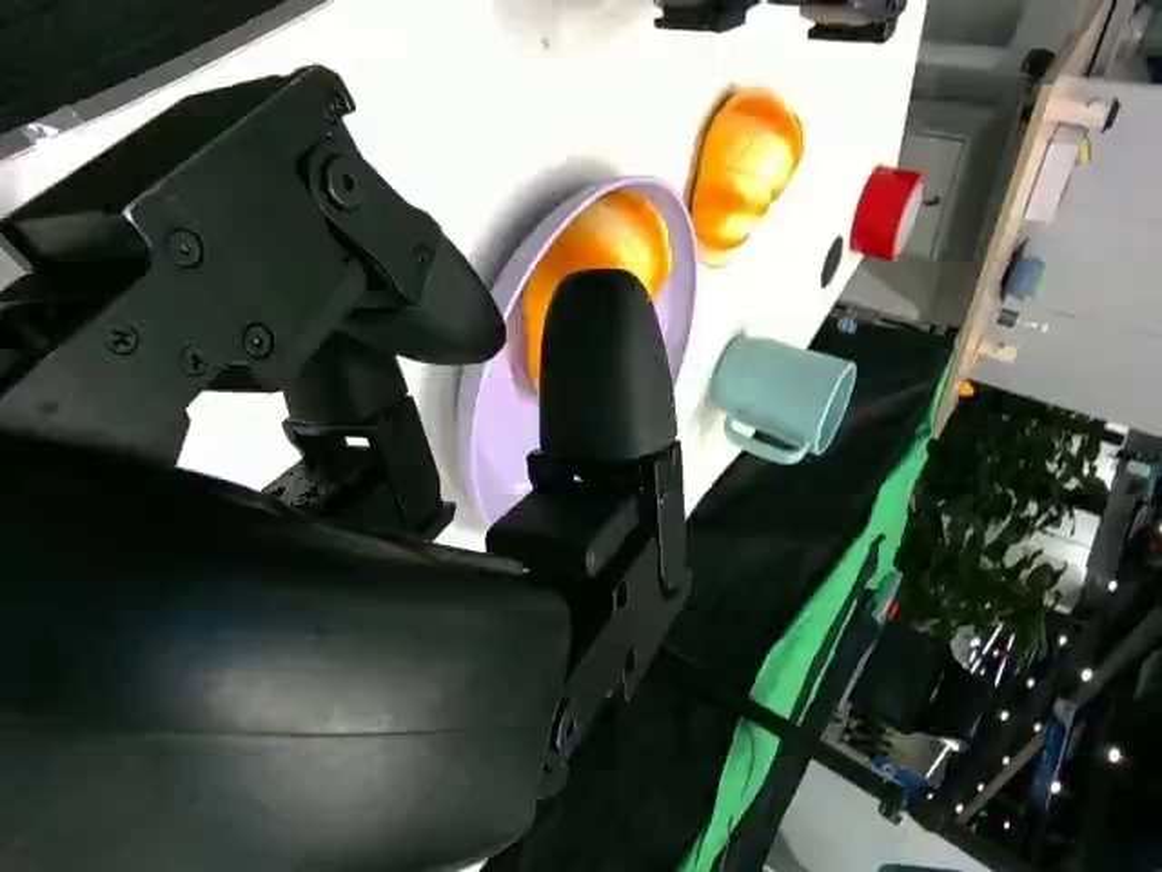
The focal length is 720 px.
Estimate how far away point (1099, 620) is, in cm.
429.5
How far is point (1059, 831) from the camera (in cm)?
425.8
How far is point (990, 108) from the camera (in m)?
1.691
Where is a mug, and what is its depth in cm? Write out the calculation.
Location: (785, 395)
Edges: (761, 457), (793, 347)
Span in pixels = √((793 - 761)² + (457 - 347)²) = 115 px
Real span ≈ 9.3 cm
Depth = focal length · real span / span in pixels = 720 · 9.3 / 115 = 58.2 cm
